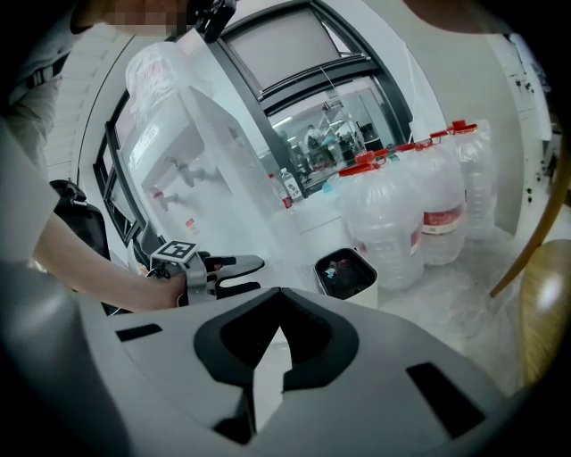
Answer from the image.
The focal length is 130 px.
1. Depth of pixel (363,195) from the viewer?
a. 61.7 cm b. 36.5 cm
b. 36.5 cm
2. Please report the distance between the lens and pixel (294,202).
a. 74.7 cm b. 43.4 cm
a. 74.7 cm
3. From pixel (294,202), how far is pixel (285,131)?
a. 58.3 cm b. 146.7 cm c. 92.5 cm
a. 58.3 cm
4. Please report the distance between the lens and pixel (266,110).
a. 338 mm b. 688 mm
b. 688 mm
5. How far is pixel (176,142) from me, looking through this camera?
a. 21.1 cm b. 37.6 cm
a. 21.1 cm
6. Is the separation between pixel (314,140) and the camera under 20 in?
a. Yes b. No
b. No
